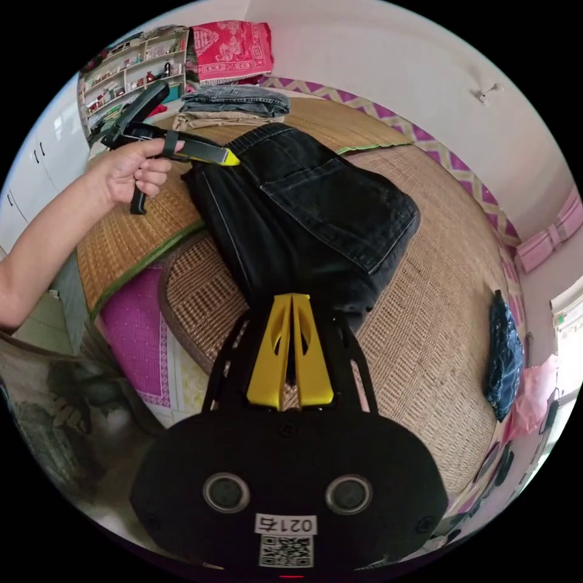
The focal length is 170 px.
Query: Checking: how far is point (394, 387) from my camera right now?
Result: About 22.2 centimetres.
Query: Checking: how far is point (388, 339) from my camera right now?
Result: About 24.8 centimetres.
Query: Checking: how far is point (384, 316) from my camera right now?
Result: About 26.1 centimetres.
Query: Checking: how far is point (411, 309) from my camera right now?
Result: About 28.0 centimetres.
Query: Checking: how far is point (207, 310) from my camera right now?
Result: About 22.1 centimetres.
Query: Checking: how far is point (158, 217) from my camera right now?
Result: About 24.8 centimetres.
